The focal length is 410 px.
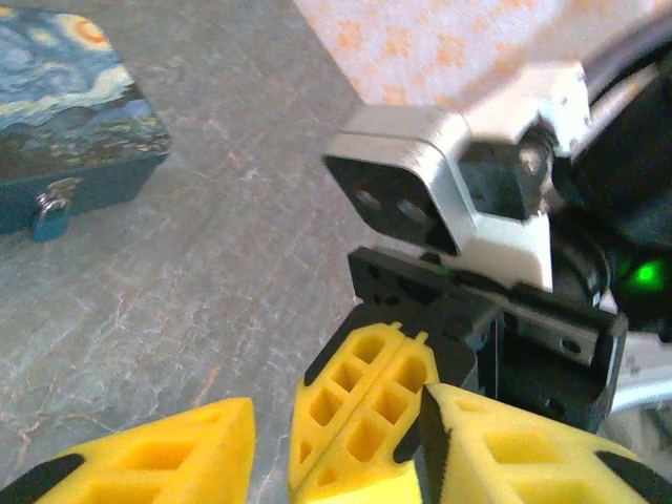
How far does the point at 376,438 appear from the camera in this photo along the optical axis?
12.2cm

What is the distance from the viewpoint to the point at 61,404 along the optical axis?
268 millimetres

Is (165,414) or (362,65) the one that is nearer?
(165,414)

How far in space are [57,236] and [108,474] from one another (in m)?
0.30

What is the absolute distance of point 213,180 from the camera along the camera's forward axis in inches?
17.08

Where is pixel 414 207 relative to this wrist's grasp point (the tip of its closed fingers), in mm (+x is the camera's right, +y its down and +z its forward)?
(22, -48, 24)

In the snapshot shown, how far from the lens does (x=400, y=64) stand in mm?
727

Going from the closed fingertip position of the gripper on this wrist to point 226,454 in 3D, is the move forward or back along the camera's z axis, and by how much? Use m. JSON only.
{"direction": "back", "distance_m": 0.020}

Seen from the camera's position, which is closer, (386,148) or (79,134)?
(386,148)

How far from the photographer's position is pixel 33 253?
293 millimetres

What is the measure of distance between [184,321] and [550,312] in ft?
0.96

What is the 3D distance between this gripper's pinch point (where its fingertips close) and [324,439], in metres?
0.04

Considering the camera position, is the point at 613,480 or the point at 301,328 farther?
the point at 301,328

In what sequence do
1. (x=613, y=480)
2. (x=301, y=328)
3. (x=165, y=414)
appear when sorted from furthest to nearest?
(x=301, y=328), (x=165, y=414), (x=613, y=480)

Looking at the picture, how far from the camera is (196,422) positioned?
77 millimetres

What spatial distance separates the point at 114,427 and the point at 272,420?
0.424 feet

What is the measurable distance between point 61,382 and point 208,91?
1.150ft

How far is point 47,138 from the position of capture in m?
0.26

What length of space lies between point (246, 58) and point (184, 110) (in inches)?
6.57

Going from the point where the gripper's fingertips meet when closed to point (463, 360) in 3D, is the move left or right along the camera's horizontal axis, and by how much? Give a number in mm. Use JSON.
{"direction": "right", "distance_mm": 39}

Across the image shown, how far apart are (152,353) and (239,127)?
29.0cm

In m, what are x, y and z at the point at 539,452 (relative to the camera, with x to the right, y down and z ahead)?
(0.035, 0.034, 0.069)

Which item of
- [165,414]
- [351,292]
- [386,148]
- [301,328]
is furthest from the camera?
[351,292]

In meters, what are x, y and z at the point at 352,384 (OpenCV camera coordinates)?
(0.007, 0.046, 0.143)

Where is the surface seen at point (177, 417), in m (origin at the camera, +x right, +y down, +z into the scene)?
(-0.030, 0.032, 0.079)

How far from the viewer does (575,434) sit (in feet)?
0.23

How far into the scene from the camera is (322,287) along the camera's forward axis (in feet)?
1.56
